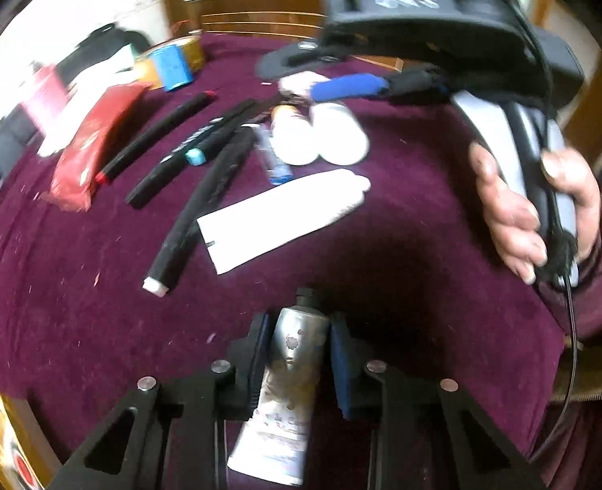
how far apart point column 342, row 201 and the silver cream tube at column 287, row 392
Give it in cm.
11.0

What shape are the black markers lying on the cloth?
They are long, slim and roughly cylindrical.

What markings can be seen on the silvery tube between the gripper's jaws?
It has dark spots and smudges scattered over its shiny surface.

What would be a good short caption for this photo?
Grippers over a cluttered purple cloth

